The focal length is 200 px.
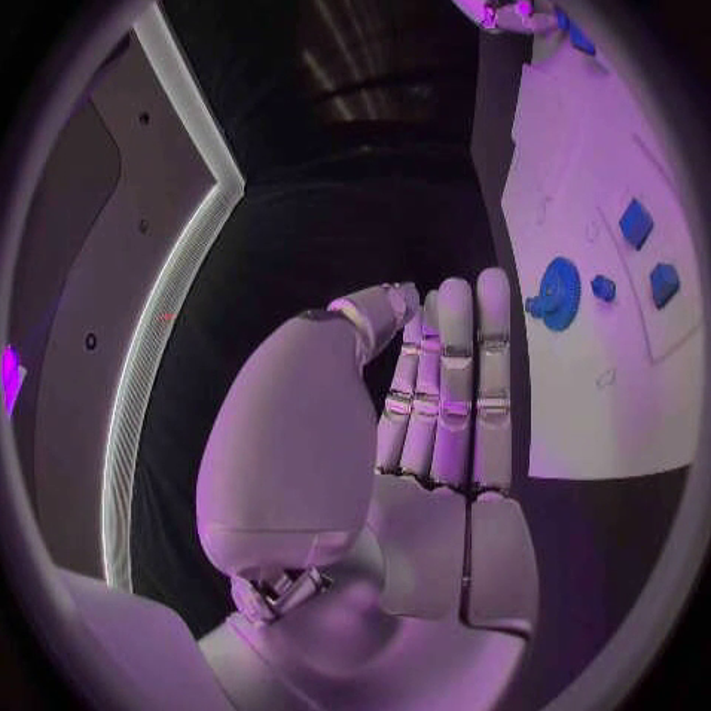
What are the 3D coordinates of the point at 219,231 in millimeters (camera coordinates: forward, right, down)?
(1120, -940, -686)

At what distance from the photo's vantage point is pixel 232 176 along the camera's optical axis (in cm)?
109.3

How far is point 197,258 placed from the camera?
1.031m

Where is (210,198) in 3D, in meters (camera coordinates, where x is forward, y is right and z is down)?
(1.023, -0.993, -0.859)

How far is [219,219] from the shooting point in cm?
109.9

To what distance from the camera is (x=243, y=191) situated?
3.901 feet

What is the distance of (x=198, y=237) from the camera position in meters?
1.016

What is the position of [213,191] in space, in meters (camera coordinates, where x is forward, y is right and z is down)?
(1.023, -0.980, -0.906)

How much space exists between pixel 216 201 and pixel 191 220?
0.693ft

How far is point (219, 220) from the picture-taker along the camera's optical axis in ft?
3.616

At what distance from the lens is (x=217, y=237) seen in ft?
3.620

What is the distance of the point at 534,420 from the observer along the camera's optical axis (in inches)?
7.24

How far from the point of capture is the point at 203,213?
100.9cm
